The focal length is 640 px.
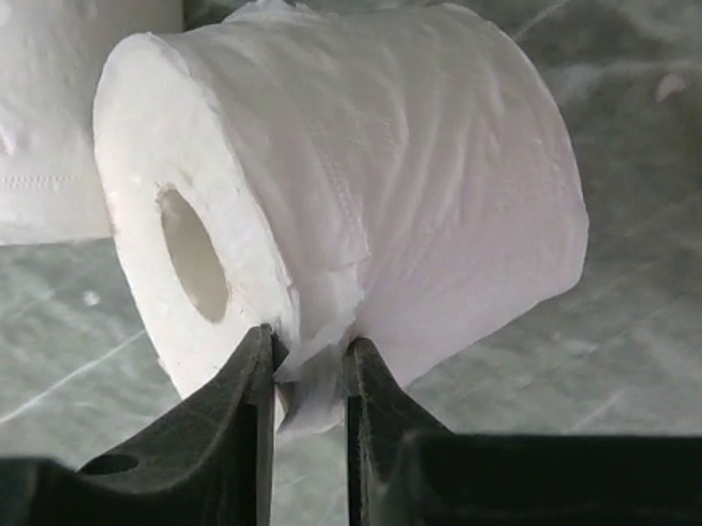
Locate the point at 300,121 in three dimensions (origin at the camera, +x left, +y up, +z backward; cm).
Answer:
(1.1, 3.0, -13.4)

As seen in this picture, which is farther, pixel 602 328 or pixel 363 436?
pixel 602 328

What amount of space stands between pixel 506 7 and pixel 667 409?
0.170 meters

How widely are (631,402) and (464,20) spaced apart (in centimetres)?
16.9

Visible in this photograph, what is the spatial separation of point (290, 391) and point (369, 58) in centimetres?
8.4

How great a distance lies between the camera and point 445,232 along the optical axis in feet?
0.489

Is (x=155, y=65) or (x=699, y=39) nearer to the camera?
(x=155, y=65)

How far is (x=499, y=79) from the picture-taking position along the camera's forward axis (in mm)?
162

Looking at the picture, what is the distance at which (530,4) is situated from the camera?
23.6cm

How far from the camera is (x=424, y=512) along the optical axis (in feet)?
0.107

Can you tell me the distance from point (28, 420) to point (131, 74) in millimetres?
247

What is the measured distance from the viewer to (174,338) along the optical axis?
0.192 meters

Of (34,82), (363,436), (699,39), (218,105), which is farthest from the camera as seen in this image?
(699,39)

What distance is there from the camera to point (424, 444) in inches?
1.39

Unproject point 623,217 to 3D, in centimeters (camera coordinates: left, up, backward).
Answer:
(-10.4, 1.7, -24.3)

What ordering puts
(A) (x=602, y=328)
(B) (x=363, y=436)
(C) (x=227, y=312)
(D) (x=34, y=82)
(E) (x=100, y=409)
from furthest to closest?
(E) (x=100, y=409) → (A) (x=602, y=328) → (D) (x=34, y=82) → (C) (x=227, y=312) → (B) (x=363, y=436)

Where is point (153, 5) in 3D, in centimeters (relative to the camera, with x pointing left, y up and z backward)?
(6.4, 8.4, -20.6)

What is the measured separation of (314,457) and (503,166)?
101mm

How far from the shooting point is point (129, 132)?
0.557ft

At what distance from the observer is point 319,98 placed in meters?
0.139

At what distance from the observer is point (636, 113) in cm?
23.5

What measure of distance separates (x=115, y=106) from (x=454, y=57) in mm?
92

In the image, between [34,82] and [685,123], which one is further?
[685,123]
